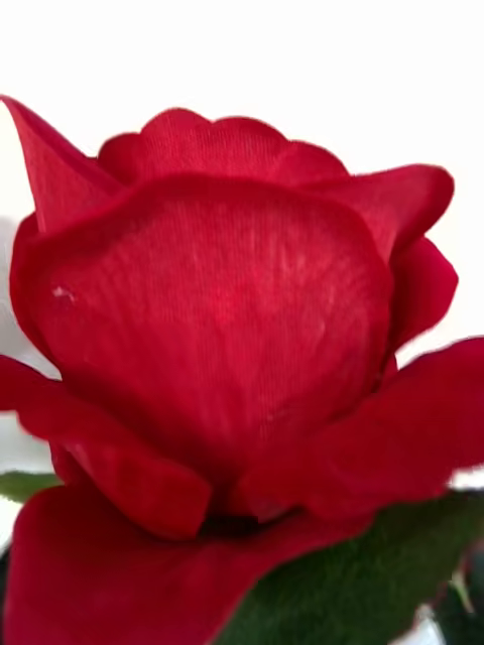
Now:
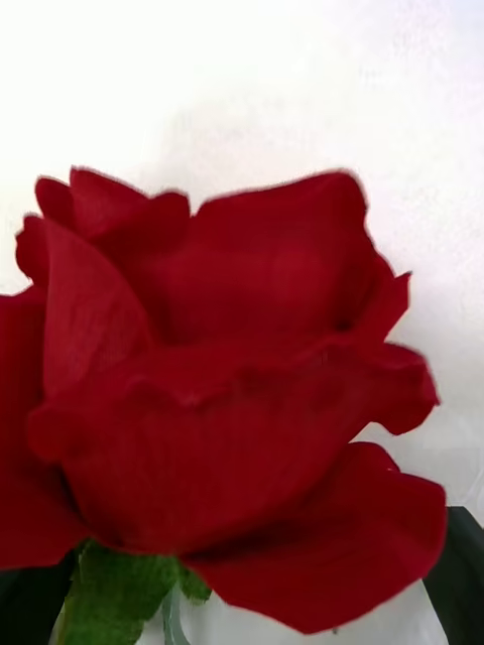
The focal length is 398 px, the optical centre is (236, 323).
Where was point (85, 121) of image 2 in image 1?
out of view
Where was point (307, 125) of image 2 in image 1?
out of view
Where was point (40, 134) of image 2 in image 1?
out of view
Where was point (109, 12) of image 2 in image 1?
out of view
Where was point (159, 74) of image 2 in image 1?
out of view
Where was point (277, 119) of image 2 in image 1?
out of view
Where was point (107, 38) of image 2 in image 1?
out of view
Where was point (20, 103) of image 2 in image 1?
out of view
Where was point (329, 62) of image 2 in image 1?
out of view
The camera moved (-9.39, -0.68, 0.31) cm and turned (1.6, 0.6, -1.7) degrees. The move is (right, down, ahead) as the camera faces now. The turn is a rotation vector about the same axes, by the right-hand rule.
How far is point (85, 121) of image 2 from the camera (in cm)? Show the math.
Match in image 1: out of view, so can't triangulate
Depth ≈ 10.9 cm
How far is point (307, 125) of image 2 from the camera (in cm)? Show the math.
Match in image 1: out of view, so can't triangulate
Depth ≈ 10.5 cm
